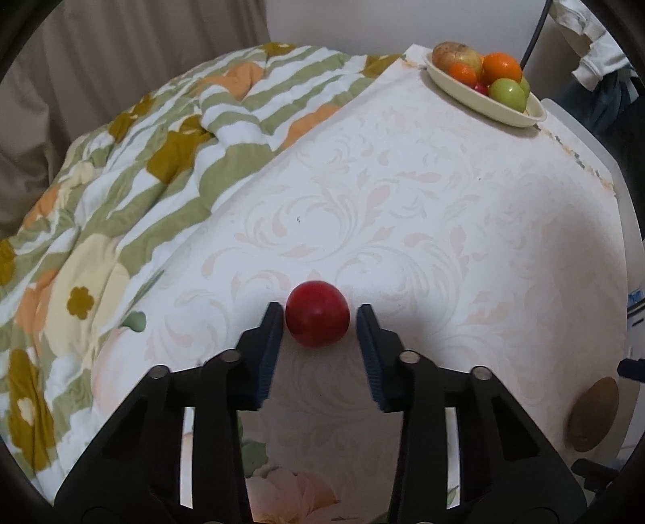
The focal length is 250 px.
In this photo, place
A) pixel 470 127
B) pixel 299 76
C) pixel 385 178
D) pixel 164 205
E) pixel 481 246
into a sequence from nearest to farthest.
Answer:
pixel 481 246
pixel 385 178
pixel 470 127
pixel 164 205
pixel 299 76

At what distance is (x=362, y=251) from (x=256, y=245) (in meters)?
0.066

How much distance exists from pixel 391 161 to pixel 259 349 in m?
0.166

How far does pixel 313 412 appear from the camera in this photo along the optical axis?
106mm

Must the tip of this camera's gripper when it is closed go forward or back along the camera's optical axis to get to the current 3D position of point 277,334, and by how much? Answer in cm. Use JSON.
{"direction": "back", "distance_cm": 3.0}

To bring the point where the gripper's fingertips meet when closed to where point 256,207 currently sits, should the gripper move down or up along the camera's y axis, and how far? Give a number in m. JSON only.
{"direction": "up", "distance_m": 0.062}

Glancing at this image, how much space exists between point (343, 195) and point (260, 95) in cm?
60.8

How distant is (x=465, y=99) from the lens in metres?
0.218

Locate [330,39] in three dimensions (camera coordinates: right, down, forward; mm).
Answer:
(41, -917, 816)

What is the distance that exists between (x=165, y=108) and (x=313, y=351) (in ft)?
2.808

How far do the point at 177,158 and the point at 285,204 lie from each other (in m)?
0.416

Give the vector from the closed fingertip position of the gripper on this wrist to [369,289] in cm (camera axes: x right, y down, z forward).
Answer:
(2.7, -1.1, 0.6)

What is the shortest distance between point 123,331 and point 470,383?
19.7cm

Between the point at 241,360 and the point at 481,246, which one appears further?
the point at 481,246

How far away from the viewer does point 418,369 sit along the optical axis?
0.228 ft

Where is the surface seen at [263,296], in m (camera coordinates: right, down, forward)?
(-0.033, 0.028, 0.137)

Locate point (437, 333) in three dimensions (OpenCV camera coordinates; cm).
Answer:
(6.5, 4.9, 12.2)

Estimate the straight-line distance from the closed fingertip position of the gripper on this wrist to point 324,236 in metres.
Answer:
0.047

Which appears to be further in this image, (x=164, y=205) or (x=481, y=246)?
(x=164, y=205)

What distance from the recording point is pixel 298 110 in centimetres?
51.9

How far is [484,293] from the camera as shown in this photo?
0.131 m

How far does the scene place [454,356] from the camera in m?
0.115

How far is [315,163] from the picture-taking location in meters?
0.185

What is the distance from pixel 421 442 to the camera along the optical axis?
42mm

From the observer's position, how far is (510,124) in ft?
0.688

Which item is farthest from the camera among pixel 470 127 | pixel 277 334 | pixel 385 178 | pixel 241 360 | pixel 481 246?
pixel 470 127

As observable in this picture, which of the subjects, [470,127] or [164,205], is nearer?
[470,127]
